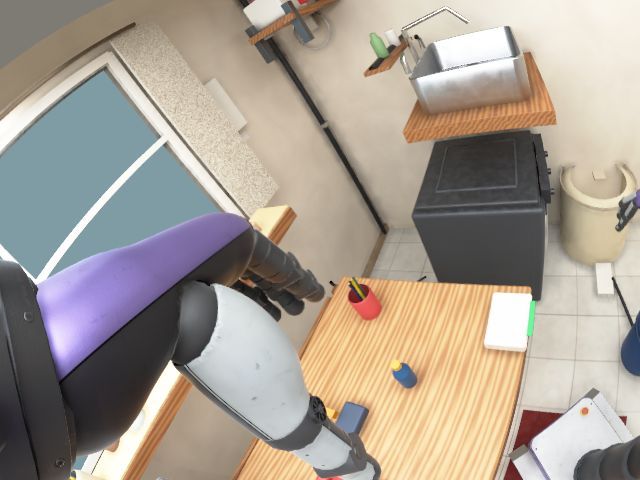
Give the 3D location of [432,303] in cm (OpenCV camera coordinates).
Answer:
(47.4, 26.8, 122.1)

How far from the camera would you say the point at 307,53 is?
5.893ft

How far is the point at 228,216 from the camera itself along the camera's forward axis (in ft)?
0.628

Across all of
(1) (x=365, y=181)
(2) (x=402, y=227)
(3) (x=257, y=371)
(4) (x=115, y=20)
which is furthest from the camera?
(2) (x=402, y=227)

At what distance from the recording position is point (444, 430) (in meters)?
0.838

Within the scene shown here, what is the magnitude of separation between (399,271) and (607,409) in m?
1.847

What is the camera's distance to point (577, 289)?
1.494m

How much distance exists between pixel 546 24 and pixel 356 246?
81.17 inches

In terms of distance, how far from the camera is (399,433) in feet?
2.986

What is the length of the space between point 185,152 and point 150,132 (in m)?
0.197

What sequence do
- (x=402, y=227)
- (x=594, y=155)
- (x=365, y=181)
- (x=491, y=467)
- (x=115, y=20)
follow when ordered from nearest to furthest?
(x=491, y=467), (x=115, y=20), (x=594, y=155), (x=365, y=181), (x=402, y=227)

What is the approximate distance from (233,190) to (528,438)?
6.671ft

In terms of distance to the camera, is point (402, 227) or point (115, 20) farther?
point (402, 227)

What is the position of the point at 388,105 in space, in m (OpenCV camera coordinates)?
(0.454, -0.891, 1.874)

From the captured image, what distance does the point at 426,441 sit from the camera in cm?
84.2

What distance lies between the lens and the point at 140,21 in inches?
42.41

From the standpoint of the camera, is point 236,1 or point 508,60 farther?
point 236,1

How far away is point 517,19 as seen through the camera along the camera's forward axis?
105.9 cm

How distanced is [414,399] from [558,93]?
1744 millimetres

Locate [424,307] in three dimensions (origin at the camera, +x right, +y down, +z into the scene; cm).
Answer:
(44.1, 28.5, 122.9)

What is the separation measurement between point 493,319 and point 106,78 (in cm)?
183.3

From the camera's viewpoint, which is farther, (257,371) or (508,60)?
(508,60)

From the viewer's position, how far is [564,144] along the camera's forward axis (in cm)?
142.8
